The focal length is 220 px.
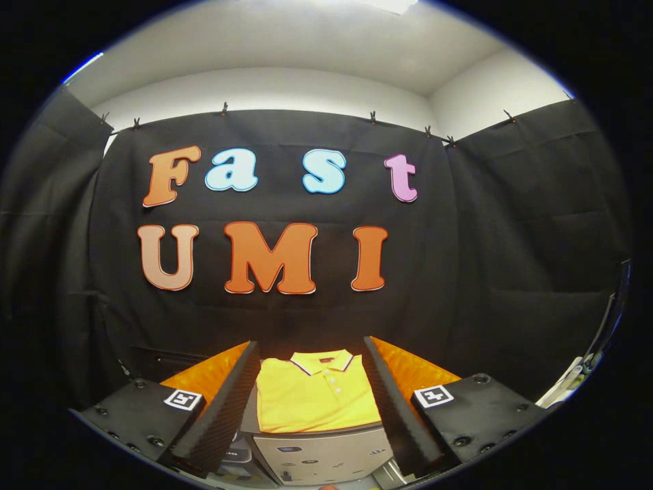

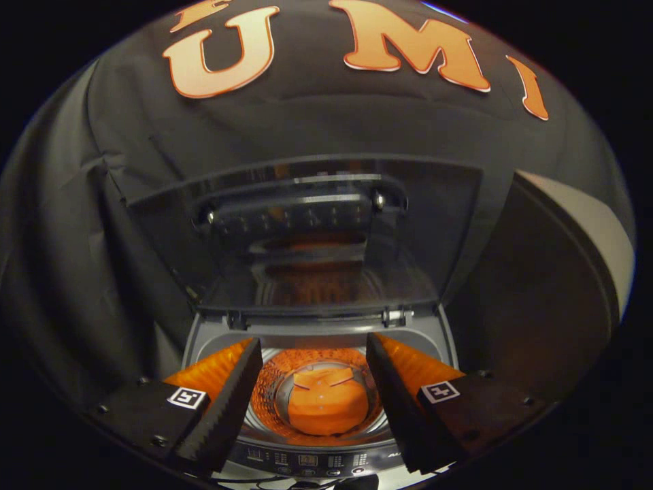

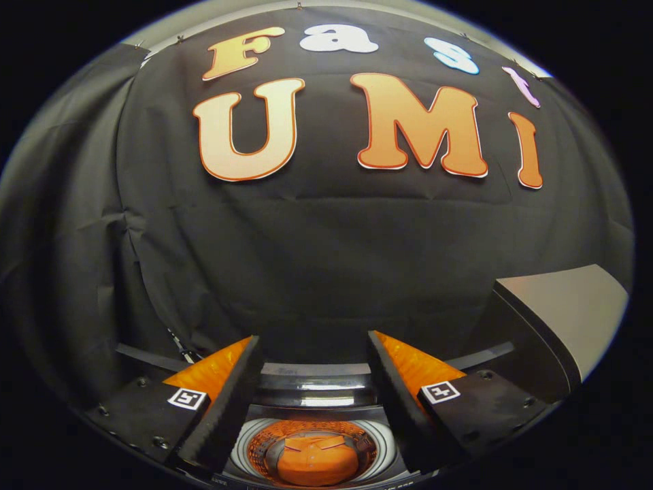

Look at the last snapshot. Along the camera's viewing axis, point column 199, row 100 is 42.9 cm out.
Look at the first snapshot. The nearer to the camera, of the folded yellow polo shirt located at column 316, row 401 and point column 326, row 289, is the folded yellow polo shirt located at column 316, row 401.
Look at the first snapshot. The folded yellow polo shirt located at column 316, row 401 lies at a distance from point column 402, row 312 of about 71.6 cm.
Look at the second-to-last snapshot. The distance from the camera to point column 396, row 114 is 38.5 cm.
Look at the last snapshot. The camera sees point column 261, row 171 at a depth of 50.1 cm.
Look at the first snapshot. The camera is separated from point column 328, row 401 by 35.0 cm.
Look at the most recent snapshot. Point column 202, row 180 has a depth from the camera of 51.9 cm.
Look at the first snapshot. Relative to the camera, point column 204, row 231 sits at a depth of 79.0 cm.
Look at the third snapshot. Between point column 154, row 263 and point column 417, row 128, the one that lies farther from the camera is point column 154, row 263.
